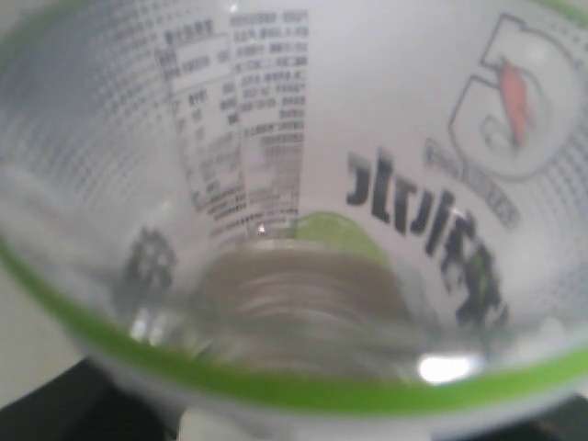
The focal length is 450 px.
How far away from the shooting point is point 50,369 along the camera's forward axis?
0.557 feet

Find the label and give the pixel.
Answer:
(276, 138)

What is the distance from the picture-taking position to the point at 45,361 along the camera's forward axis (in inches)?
6.73
